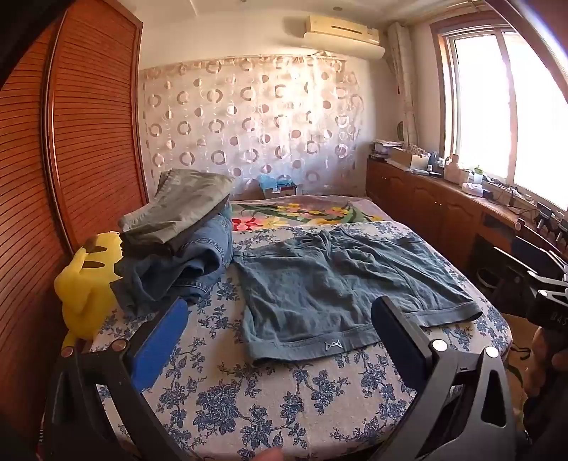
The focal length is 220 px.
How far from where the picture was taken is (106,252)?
55.7 centimetres

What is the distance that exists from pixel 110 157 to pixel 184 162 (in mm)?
1268

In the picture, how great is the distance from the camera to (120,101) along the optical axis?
2.521 ft

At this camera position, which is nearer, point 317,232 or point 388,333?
point 388,333

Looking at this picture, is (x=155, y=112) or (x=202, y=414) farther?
(x=155, y=112)

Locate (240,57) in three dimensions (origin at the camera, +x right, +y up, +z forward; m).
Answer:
(-0.381, 1.780, 1.586)

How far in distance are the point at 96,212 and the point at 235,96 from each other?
169.6 centimetres

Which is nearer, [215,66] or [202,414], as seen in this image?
[202,414]

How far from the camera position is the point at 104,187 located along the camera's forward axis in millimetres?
756

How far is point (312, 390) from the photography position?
19.5cm

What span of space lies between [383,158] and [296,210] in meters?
1.273

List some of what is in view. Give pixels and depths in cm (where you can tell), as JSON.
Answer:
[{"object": "small white emblem", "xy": [332, 344], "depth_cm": 24.2}, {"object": "blue-flowered sheet", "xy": [270, 397], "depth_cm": 18.9}, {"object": "yellow plush toy", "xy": [89, 284]}]

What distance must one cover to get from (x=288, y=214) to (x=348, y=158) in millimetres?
1274

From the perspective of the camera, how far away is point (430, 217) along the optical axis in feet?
4.569

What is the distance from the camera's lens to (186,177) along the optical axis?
39.8 cm

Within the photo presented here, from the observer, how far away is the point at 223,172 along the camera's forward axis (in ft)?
6.888

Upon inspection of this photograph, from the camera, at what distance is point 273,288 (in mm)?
337

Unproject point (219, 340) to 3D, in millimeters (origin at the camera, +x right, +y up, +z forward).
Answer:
(-78, -135, 258)
